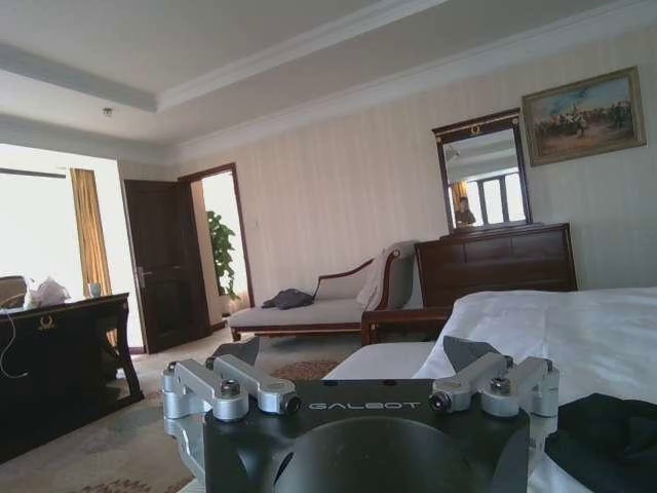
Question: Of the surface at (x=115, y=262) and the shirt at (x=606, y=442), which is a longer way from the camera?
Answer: The surface at (x=115, y=262)

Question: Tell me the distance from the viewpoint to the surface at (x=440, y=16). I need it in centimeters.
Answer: 290.1 cm

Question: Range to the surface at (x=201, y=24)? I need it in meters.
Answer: 2.769 m

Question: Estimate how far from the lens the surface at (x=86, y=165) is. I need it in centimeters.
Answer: 456.9 cm

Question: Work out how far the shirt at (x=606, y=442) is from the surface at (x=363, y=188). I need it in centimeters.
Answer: 368.1 cm

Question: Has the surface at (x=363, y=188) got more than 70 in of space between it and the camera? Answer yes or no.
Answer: Yes

